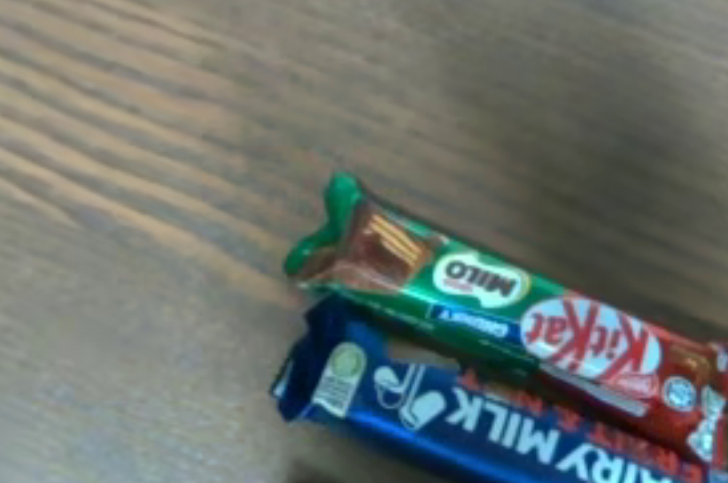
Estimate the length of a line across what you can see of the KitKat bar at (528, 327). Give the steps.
Physical span ≈ 3.0 cm
Edges: (507, 378), (549, 280)
Span in the image = sqrt((549 - 507)^2 + (378 - 280)^2) = 107 px
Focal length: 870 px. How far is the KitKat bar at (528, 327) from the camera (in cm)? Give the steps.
Distance = focal length * physical span / span in the image = 870 * 3.0 / 107 = 24.4 cm
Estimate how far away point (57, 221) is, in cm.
26.1
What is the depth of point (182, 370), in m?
0.25
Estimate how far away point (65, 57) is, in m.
0.28
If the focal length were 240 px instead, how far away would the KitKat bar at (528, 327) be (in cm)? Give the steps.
Distance = focal length * physical span / span in the image = 240 * 3.0 / 107 = 6.7 cm
